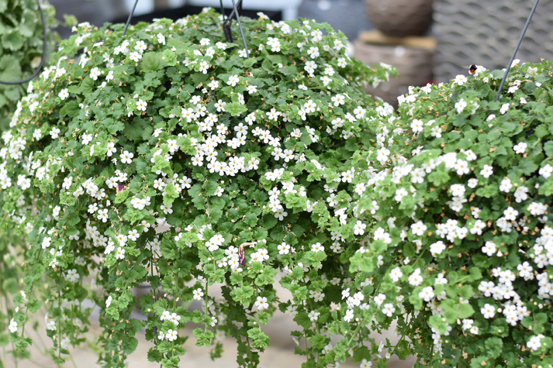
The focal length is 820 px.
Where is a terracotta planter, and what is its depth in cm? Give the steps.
Position in the image: (402, 62)
Opposite edges: (354, 56), (431, 77)
Size in the image = √((431 - 354)² + (77 - 56)²) = 80 px
Actual size ≈ 33.0 cm
Distance from the camera = focal length × actual size / size in the image = 820 × 33.0 / 80 = 338.2 cm
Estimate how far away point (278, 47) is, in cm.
207.0
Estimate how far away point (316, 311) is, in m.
2.024
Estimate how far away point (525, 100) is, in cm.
187.9
